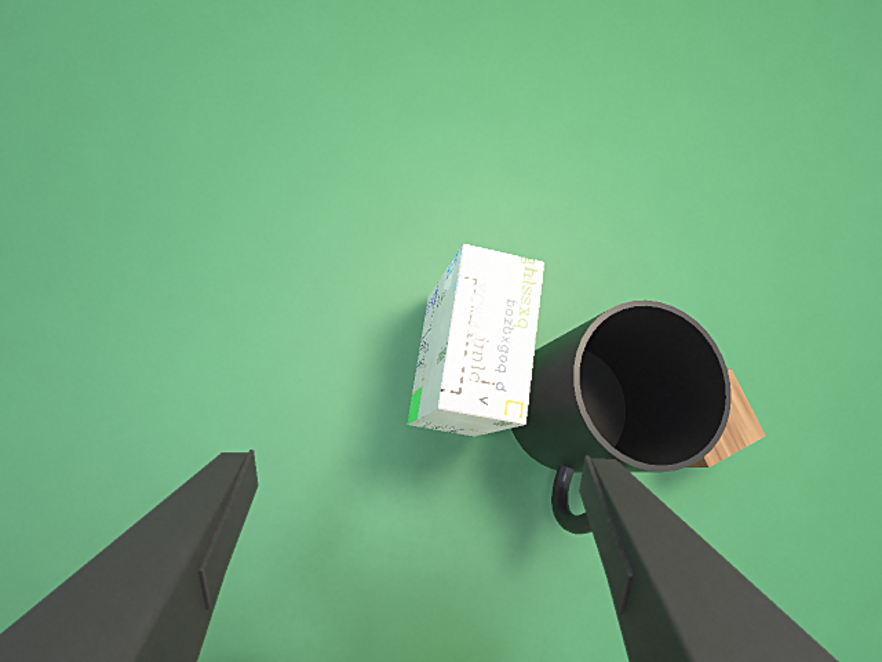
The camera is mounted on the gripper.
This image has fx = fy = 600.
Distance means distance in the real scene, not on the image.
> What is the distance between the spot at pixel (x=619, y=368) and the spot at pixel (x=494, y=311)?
5.6 inches
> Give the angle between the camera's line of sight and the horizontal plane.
72 deg
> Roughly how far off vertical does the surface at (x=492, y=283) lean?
90 deg
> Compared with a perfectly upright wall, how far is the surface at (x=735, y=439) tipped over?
90 deg
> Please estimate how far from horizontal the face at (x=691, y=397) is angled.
90 deg
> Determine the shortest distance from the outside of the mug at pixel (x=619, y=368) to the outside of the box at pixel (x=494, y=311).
0.7 inches
